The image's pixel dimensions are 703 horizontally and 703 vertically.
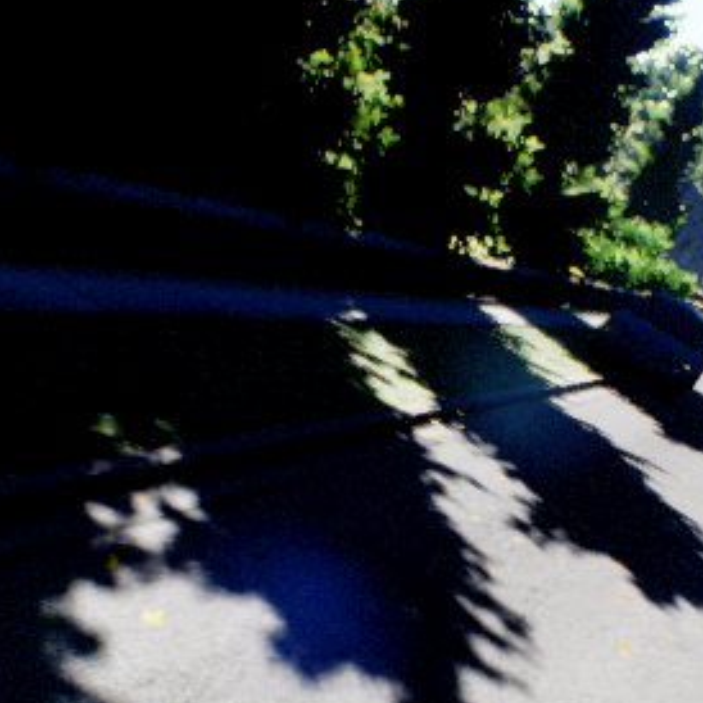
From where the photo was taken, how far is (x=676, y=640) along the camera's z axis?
562 centimetres

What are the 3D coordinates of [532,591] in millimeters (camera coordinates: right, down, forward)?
(1285, 1699, 5528)

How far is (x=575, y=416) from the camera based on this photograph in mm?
11178

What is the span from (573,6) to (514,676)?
18604 mm

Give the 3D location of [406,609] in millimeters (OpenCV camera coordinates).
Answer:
(331, 1540, 4698)

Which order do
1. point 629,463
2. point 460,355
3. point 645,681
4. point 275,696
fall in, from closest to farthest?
point 275,696 < point 645,681 < point 629,463 < point 460,355

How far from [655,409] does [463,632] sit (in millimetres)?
10649

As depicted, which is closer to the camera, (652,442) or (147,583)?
(147,583)

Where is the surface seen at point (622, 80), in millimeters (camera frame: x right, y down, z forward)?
(6438, -6200, 20175)

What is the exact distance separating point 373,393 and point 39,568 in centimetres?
458

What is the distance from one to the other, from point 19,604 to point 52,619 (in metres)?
0.16

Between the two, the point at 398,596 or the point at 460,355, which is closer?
the point at 398,596

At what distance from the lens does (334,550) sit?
5075mm

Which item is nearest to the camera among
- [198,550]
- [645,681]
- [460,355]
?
[198,550]

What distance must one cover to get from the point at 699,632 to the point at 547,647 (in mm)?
1835

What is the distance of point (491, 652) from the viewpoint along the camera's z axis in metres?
4.56

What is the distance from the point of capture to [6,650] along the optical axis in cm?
329

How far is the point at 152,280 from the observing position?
8825 millimetres

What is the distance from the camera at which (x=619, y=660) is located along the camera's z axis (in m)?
5.02

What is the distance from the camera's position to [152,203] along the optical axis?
29.8 ft

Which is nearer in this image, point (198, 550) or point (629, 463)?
point (198, 550)

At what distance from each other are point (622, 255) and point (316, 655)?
2671 cm

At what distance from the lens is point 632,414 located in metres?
12.9
